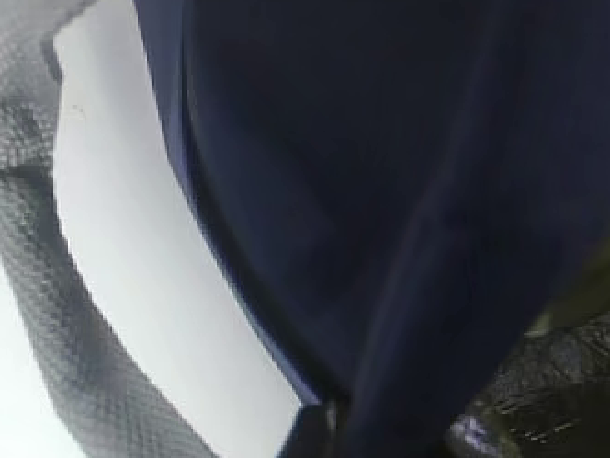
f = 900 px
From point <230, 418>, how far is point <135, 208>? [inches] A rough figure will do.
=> roughly 3 inches
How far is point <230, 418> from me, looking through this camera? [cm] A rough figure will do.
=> roughly 32 centimetres
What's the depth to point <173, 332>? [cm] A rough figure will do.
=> roughly 31 centimetres
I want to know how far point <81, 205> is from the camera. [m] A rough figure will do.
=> roughly 0.30 metres
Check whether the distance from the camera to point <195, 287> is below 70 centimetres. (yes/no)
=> yes
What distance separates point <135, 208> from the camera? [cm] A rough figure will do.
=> roughly 30 centimetres
